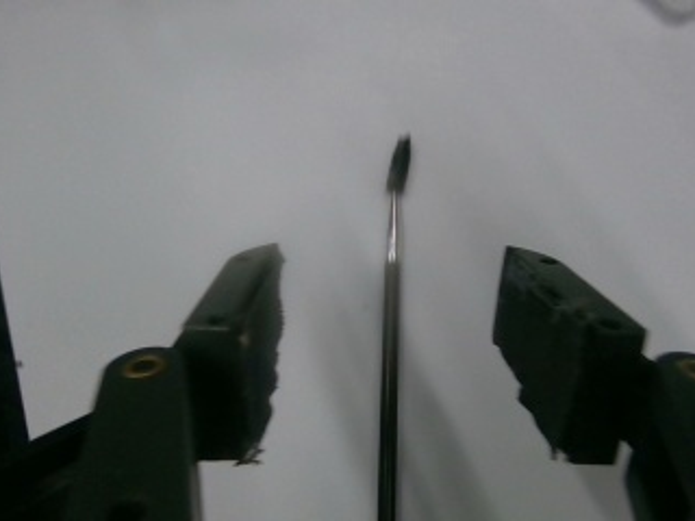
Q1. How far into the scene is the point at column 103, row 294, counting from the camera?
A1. It's about 0.185 m away.

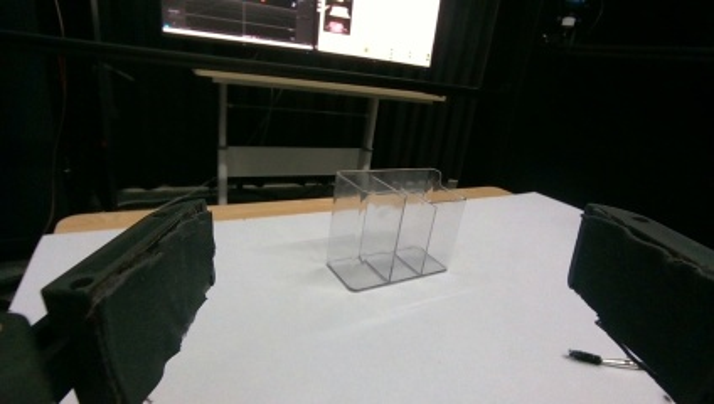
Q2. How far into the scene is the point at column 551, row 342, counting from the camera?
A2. It's about 0.314 m away.

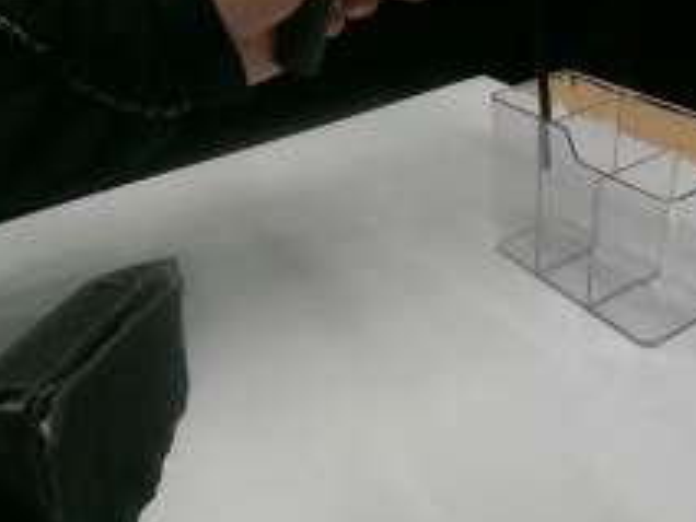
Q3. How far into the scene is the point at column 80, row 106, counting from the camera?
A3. It's about 0.340 m away.

